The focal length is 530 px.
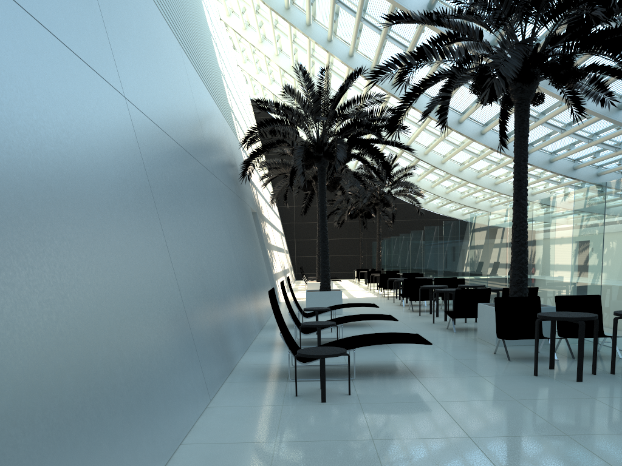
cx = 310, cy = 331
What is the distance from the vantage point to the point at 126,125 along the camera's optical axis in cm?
518

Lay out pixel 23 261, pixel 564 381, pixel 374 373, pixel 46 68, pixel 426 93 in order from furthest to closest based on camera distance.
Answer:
pixel 426 93
pixel 374 373
pixel 564 381
pixel 46 68
pixel 23 261

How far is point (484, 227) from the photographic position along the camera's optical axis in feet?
46.7

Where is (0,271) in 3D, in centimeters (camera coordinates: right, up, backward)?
(-147, 28, -251)

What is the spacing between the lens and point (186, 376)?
5139mm

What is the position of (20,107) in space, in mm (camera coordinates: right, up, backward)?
(-1707, 1322, -3116)

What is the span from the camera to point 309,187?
20064 mm

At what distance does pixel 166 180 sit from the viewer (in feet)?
20.6

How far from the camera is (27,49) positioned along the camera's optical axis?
3.40m

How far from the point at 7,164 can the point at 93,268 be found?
91 cm

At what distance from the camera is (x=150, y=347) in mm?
4328

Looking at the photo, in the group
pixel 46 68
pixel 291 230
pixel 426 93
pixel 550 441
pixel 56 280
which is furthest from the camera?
pixel 291 230

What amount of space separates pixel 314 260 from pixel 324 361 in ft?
112

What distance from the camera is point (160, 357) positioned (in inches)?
177

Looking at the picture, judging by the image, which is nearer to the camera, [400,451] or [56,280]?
[56,280]

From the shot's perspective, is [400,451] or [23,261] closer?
[23,261]

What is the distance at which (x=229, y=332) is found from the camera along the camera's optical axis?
789 cm

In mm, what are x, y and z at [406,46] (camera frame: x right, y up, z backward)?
(3050, 9098, -16886)

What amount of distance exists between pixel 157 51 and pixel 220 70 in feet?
38.5

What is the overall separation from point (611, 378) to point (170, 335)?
5.23m

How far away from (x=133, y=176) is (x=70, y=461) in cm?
317

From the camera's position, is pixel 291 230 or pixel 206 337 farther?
pixel 291 230

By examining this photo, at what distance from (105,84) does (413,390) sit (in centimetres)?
444
